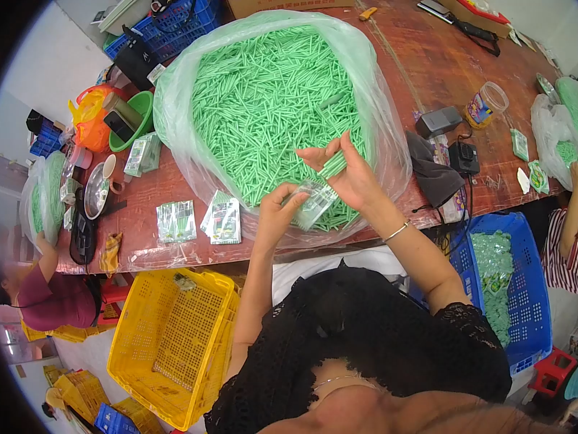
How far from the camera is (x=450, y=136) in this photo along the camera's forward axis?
0.46 metres

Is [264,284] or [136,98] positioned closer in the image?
[264,284]

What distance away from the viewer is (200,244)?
20.73 inches

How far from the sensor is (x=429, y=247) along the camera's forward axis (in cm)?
31.6

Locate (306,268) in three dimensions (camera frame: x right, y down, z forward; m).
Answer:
(0.046, 0.137, 0.577)

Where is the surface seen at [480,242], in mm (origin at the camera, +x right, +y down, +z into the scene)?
(768, 106, 643)

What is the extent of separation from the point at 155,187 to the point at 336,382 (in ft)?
2.17

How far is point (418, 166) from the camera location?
435 millimetres

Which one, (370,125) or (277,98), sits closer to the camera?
(370,125)

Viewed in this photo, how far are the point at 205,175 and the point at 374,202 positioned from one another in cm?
38.9

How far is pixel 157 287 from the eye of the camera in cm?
80.1

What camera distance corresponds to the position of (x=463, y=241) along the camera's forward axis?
1.764 feet

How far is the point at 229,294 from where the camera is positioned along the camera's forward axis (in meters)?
0.65

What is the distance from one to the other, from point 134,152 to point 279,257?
555 mm

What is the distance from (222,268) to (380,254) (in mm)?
597

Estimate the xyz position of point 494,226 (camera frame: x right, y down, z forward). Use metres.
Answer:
(0.811, 0.036, 0.597)

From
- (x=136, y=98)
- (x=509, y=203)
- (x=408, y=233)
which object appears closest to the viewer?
(x=408, y=233)

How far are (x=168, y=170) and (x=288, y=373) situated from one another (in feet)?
1.99

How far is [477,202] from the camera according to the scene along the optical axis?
0.42 metres

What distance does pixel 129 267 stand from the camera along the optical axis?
567mm

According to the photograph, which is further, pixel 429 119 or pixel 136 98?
pixel 136 98

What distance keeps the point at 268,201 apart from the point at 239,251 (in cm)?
18.1

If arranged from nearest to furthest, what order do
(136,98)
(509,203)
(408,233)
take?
(408,233) → (509,203) → (136,98)
